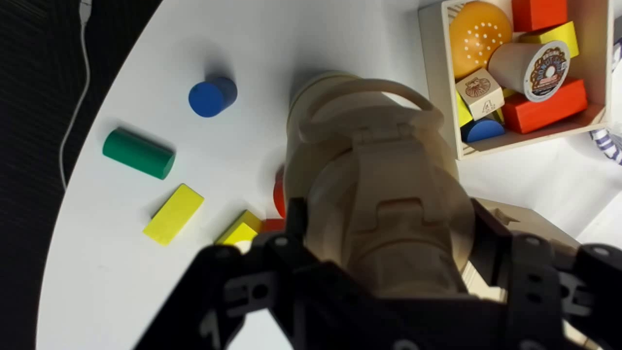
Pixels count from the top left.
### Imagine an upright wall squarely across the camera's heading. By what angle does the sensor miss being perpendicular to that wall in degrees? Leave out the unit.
20

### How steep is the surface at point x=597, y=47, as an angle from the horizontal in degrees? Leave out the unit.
82

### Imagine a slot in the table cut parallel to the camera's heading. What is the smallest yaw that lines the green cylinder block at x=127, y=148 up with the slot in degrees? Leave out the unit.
66

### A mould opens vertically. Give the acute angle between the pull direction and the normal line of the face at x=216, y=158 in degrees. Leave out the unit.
0

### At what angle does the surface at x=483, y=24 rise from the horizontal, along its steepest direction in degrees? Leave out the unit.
11

